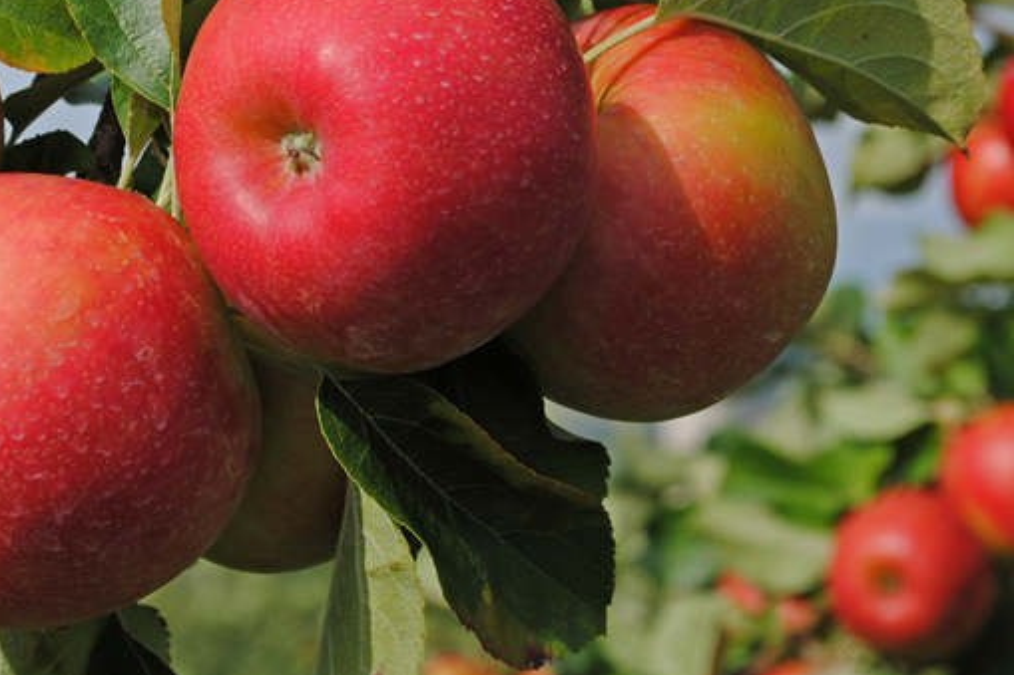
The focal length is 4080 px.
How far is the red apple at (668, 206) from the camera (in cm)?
72.0
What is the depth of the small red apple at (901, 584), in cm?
167.8
